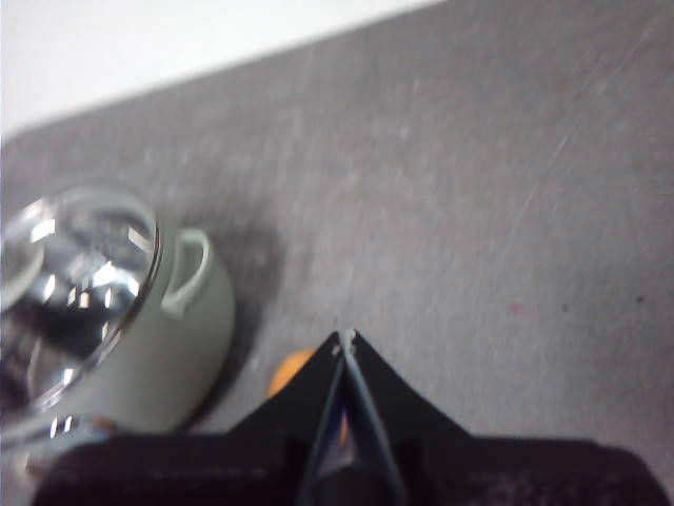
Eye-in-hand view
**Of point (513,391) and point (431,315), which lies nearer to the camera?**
point (513,391)

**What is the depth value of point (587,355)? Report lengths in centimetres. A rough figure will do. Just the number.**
35

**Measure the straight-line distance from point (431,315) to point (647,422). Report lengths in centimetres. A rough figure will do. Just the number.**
17

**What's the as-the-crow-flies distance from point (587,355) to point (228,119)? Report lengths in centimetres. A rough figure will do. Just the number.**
57

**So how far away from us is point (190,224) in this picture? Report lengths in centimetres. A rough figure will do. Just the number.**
60

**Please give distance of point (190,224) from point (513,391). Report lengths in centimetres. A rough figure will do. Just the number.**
43

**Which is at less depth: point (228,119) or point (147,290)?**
point (147,290)

